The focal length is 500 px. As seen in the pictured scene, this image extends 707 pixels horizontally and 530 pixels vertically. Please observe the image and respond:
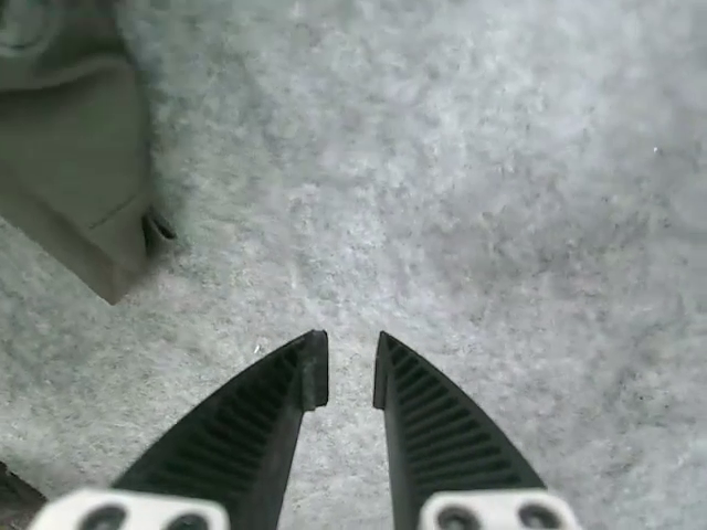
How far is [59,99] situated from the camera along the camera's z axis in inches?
5.92

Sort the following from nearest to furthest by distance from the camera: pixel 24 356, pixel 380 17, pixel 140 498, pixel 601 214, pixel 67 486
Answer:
pixel 140 498
pixel 380 17
pixel 601 214
pixel 24 356
pixel 67 486

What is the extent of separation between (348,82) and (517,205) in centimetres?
6.9

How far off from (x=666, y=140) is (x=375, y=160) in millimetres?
92

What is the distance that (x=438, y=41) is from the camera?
0.15 m

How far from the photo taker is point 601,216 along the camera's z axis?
17.0cm

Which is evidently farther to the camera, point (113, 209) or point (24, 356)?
point (24, 356)

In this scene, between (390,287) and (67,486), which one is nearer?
(390,287)

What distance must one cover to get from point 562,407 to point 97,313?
0.19 metres

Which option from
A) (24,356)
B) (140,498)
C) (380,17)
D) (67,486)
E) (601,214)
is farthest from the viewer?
(67,486)

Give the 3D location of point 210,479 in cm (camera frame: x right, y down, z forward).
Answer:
(-2.5, 3.5, 8.2)

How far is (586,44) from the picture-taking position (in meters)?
0.14

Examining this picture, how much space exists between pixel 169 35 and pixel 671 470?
267mm

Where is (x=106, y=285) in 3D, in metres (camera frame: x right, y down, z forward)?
(-0.095, 0.007, 0.185)

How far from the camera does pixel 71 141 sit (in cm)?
15.7

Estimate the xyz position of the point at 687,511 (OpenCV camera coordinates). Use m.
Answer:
(0.157, 0.120, 0.241)

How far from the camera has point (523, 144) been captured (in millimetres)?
159

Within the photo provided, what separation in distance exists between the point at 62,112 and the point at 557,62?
0.15 m

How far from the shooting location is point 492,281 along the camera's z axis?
183 mm

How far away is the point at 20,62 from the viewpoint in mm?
142

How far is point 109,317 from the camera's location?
0.20 meters

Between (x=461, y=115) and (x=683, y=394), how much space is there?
0.15 meters
